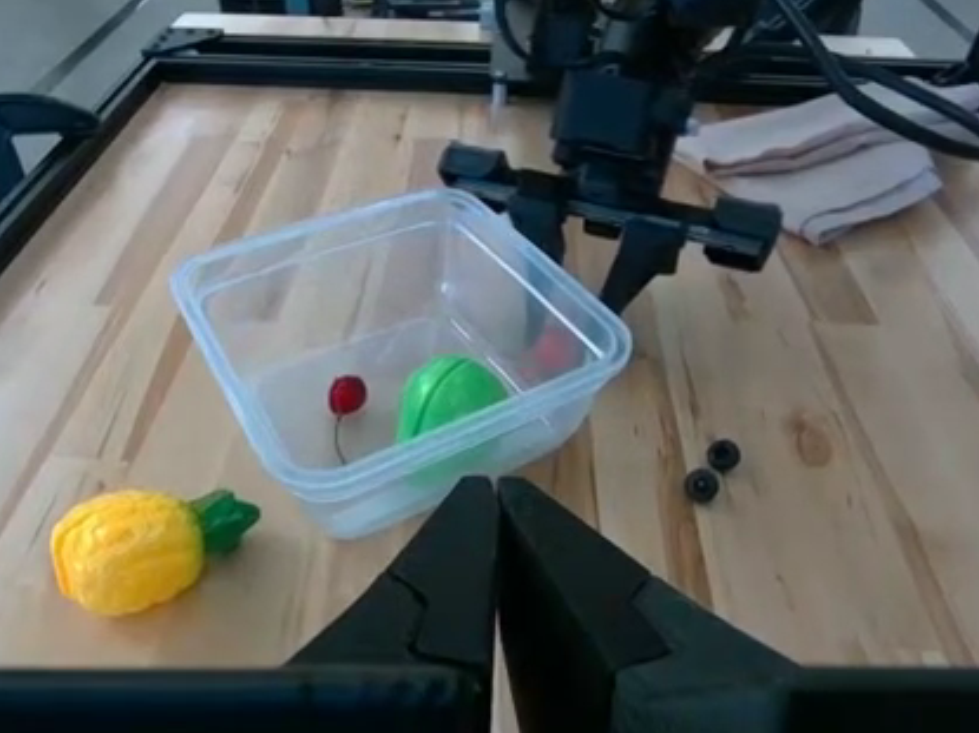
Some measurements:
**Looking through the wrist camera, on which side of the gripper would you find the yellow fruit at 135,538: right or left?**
Left

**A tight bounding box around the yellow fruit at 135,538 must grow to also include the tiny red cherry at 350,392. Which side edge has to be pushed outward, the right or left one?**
Right

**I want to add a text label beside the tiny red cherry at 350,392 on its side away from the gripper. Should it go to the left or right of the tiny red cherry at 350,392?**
Left

